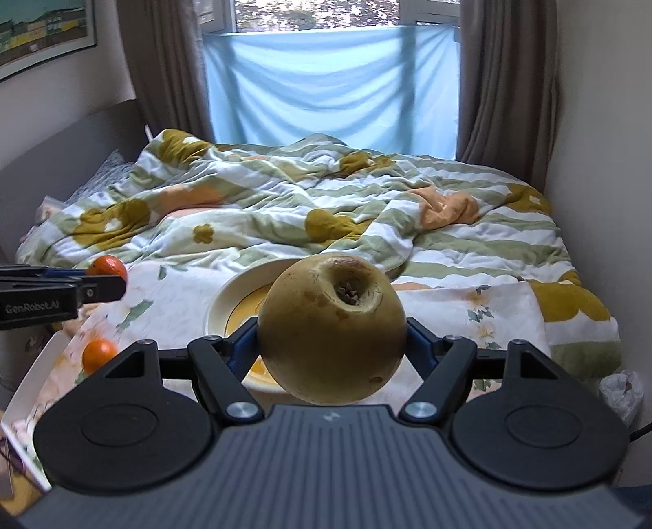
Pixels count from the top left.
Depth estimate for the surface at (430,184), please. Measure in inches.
36.8 in
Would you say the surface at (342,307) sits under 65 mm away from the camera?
nope
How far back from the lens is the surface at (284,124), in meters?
1.479 m
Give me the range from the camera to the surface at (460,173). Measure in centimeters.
107.0 cm
